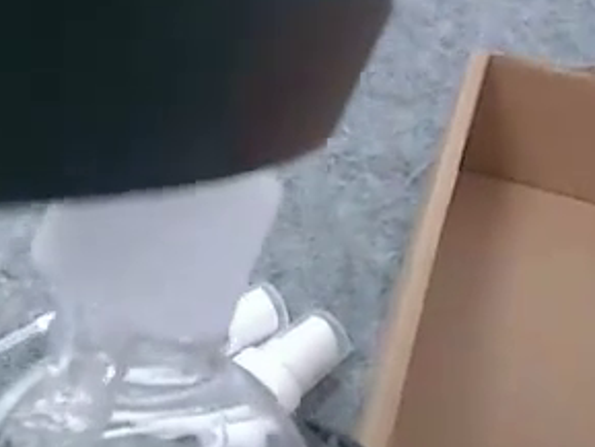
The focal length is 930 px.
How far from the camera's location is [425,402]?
0.276m

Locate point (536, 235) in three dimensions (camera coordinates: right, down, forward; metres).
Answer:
(0.078, 0.004, 0.321)

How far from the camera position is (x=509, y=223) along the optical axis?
12.71 inches

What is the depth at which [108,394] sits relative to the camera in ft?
0.334

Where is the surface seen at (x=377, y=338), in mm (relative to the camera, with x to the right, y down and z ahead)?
(25, 36, 290)

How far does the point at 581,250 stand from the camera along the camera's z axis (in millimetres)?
319

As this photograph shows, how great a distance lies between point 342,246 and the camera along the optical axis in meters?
0.312

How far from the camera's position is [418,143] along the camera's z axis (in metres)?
0.349

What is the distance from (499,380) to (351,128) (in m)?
0.112

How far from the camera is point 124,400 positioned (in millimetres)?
103

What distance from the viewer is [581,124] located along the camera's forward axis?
1.008 ft

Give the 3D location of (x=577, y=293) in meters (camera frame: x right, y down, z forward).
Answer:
(0.088, 0.023, 0.308)

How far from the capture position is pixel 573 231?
324mm
